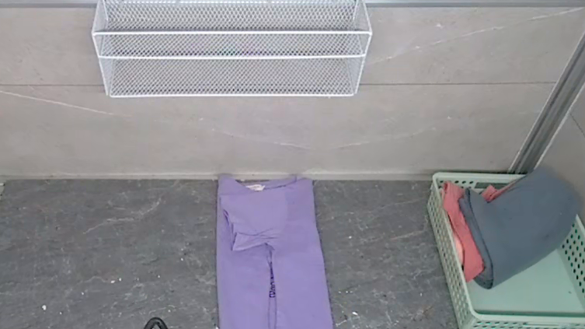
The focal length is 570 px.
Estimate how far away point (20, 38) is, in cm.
101.6
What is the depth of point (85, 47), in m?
0.877
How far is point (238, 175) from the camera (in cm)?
125.3
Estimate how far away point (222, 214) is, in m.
1.148
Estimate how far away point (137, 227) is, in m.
1.152
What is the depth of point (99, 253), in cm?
110.7
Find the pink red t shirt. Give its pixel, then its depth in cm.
(471, 254), 101.5 cm
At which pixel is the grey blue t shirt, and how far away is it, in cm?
(523, 226), 101.4 cm
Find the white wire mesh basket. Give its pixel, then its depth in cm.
(270, 37), 98.2 cm
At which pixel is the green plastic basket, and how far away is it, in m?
(571, 292), 1.044 m
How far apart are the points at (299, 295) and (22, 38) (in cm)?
68.3
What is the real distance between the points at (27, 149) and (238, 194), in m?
0.458
